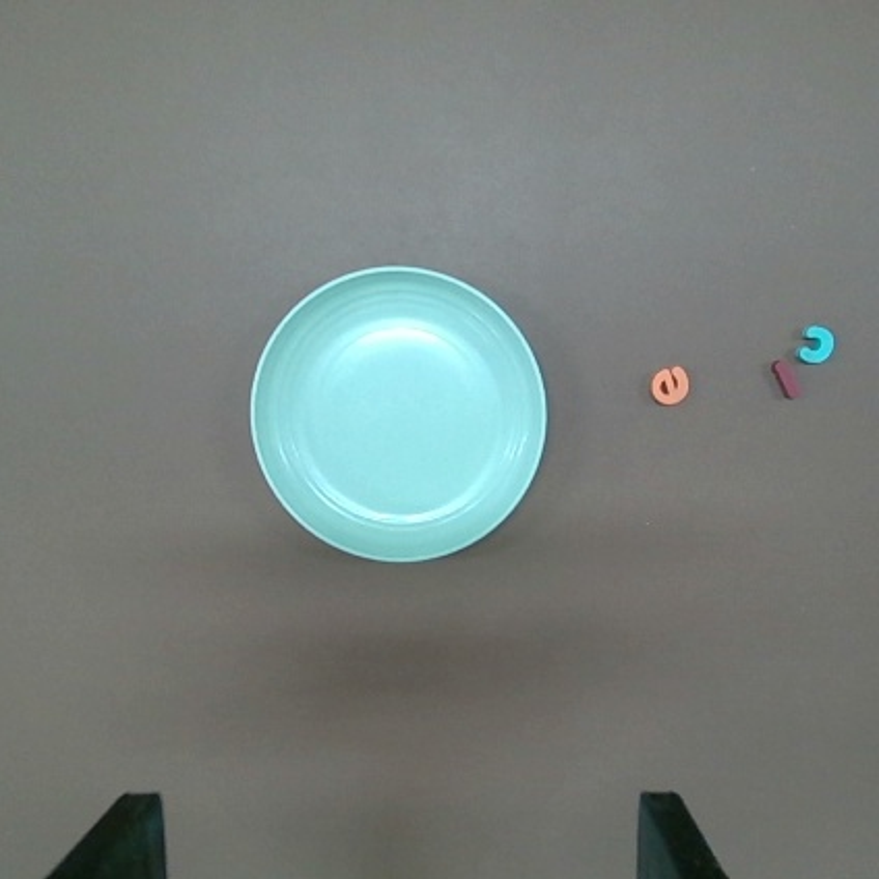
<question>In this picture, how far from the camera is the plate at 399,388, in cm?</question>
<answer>About 55.2 cm.</answer>
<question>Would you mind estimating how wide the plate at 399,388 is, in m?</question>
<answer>My estimate is 0.197 m.</answer>
